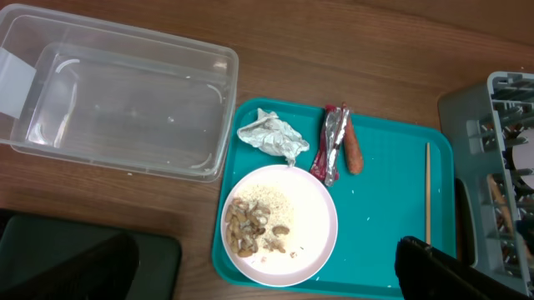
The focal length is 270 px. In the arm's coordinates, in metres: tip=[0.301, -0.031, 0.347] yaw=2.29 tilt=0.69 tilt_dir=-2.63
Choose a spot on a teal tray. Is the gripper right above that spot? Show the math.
Teal tray: at (377, 196)
Going straight down, the gripper lands at: (230, 218)
Gap right in the picture ≈ 0.256 m
Gap up in the picture ≈ 0.038 m
Picture right, in the arm's axes = (cos(yaw), sin(yaw)) = (cos(2.29), sin(2.29)) = (-0.659, 0.752)
Picture up, in the arm's axes = (-sin(yaw), cos(yaw)) = (-0.752, -0.659)
Move = gap right × picture right + gap up × picture up = 0.256 × (-0.659, 0.752) + 0.038 × (-0.752, -0.659) = (-0.197, 0.167) m
New position = tip + move = (0.301, -0.031) + (-0.197, 0.167) = (0.104, 0.136) m
Distance to move = √((-0.197)² + 0.167²) = 0.258 m
Lined up (within 0.02 m)? 0.258 ≥ 0.02, so no
